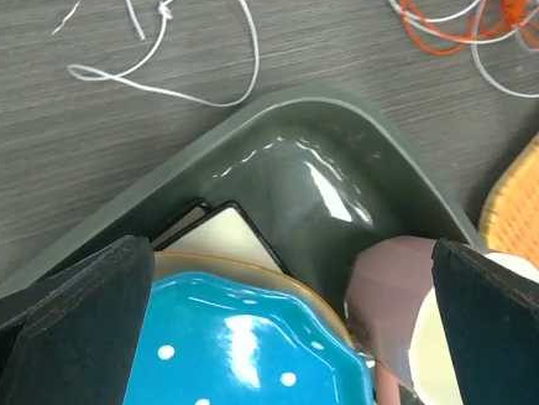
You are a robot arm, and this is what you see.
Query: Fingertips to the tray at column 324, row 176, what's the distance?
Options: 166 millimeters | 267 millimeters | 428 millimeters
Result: 166 millimeters
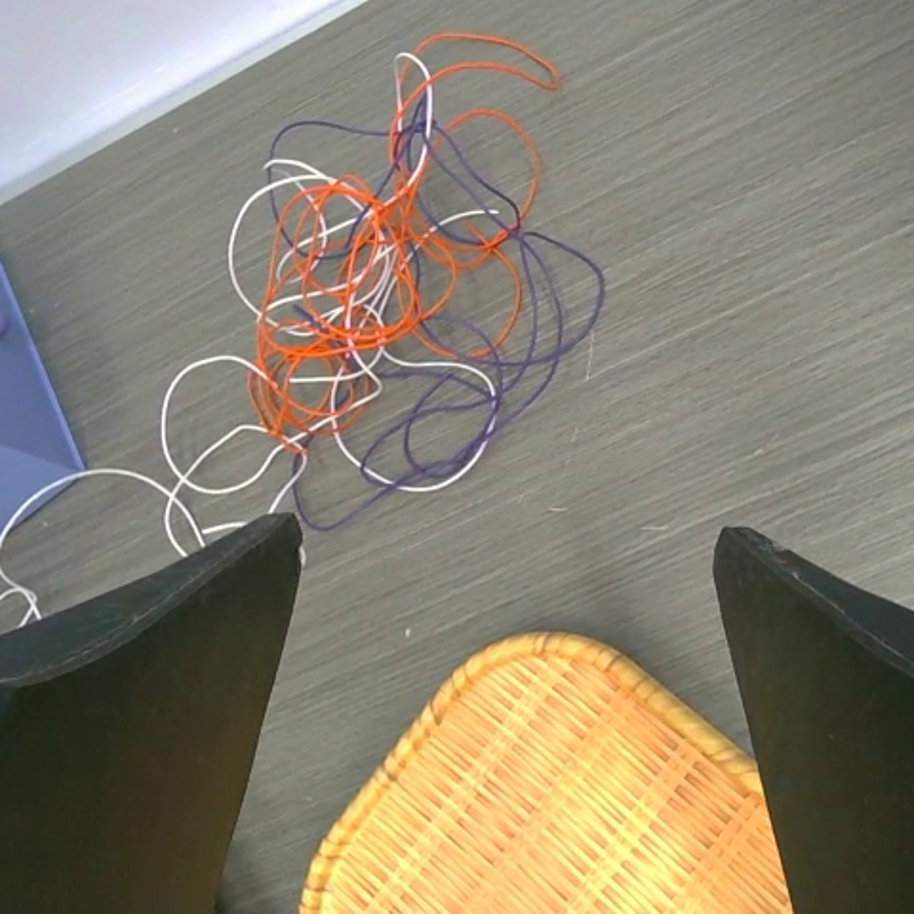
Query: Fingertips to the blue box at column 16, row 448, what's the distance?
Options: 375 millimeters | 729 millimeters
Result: 375 millimeters
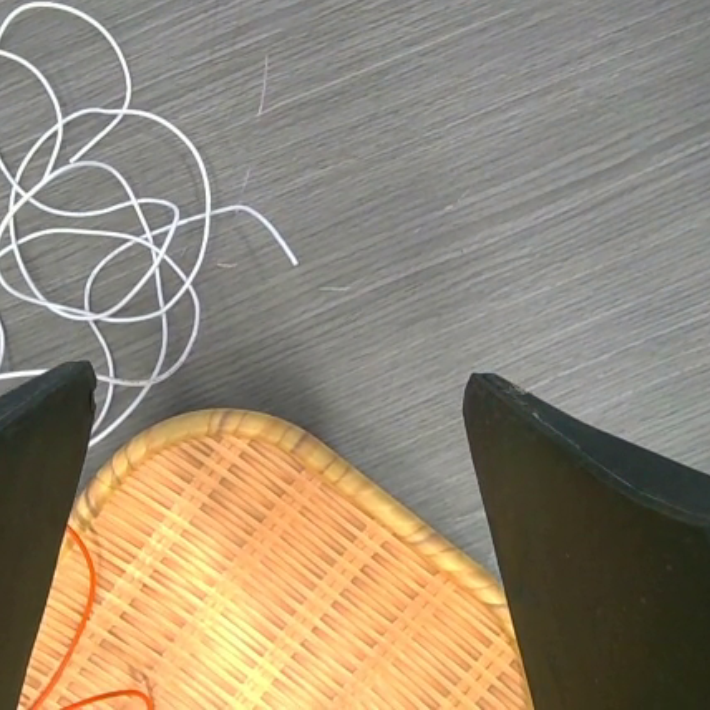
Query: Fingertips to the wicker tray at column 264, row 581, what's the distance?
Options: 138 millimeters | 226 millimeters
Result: 138 millimeters
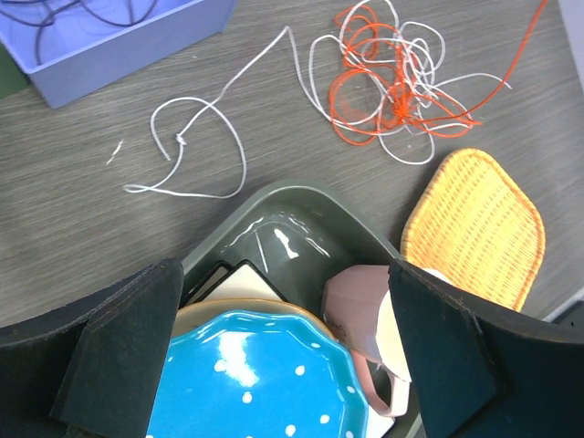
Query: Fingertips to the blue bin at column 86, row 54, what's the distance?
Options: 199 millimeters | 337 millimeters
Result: 199 millimeters
